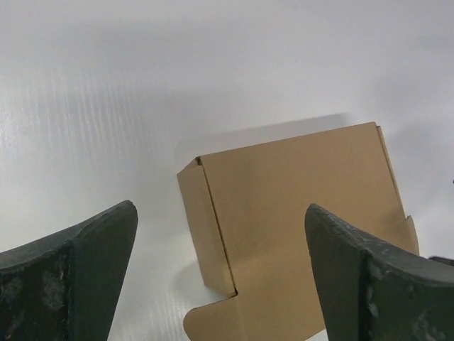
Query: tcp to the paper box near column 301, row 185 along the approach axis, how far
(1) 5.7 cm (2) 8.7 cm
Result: 1
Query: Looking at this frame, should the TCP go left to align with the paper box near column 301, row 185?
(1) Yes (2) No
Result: 2
